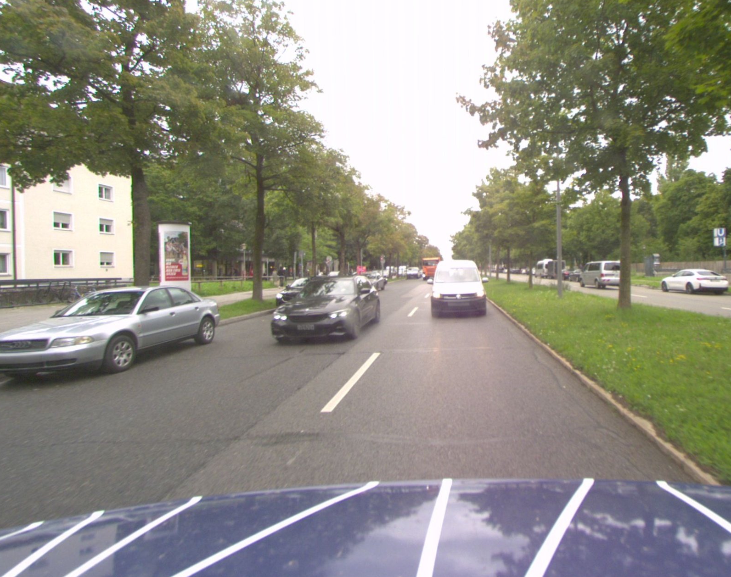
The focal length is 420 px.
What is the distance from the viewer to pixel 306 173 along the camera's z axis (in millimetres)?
16749

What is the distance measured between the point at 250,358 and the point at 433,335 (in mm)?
4093

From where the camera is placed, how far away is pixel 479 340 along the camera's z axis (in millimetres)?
9239

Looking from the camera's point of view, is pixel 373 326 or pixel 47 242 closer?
pixel 373 326

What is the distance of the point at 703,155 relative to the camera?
7.75 m

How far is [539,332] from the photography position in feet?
26.8

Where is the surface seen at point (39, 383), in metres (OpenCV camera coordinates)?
(-5.19, 1.55, 8.24)

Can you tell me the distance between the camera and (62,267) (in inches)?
1473

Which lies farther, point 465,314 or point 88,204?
point 88,204

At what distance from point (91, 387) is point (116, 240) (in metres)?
39.4

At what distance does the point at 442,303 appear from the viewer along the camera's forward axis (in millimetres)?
12500

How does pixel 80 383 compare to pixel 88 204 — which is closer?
pixel 80 383

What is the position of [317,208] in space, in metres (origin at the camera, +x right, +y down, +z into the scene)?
(-1.90, -3.62, 19.44)

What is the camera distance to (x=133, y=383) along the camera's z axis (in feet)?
25.3

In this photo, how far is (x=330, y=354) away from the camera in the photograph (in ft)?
29.0

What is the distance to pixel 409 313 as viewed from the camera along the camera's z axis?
1550cm

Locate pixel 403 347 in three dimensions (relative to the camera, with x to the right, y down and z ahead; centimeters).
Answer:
(92, 126, 899)

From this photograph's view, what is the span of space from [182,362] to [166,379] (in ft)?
5.04

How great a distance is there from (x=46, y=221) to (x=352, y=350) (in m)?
35.7

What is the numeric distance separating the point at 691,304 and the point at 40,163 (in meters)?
21.7

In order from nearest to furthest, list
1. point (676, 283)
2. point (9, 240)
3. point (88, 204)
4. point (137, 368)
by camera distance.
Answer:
1. point (137, 368)
2. point (676, 283)
3. point (9, 240)
4. point (88, 204)

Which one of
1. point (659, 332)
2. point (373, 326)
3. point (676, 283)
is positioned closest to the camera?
point (659, 332)

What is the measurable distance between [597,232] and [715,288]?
3401cm
